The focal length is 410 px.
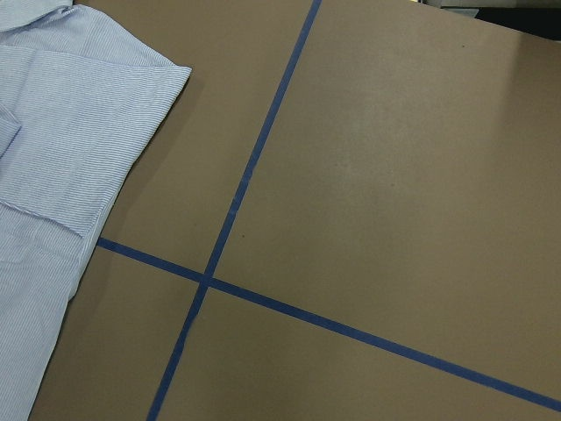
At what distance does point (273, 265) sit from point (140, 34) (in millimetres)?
326

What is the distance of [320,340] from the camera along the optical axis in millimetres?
414

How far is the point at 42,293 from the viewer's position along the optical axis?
42.6 cm

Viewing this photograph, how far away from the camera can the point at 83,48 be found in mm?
492

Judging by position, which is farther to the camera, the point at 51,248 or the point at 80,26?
the point at 80,26

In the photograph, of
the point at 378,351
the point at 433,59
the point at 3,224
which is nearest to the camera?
the point at 378,351

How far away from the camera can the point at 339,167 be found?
1.490 ft

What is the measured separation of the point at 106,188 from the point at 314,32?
0.996 ft

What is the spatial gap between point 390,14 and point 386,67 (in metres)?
0.072

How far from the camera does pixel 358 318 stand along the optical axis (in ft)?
1.373

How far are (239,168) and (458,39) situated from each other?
1.008 feet

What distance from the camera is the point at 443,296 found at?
1.384 ft

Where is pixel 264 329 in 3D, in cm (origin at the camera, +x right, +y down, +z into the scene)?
(-1.8, 12.4, 41.7)

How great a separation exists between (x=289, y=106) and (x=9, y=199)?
0.332 metres

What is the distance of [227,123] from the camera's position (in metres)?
0.468

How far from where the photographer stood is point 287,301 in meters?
0.423

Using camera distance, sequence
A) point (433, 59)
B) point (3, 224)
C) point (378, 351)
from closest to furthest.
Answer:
point (378, 351) < point (3, 224) < point (433, 59)

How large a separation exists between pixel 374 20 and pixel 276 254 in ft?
1.016

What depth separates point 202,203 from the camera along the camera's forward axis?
0.447 meters

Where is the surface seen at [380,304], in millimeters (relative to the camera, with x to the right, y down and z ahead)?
(103, 99, 421)

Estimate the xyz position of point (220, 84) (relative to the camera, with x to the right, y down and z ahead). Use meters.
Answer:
(-0.072, -0.147, 0.479)

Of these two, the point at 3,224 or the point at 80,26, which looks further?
the point at 80,26

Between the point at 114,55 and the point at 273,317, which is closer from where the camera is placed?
the point at 273,317
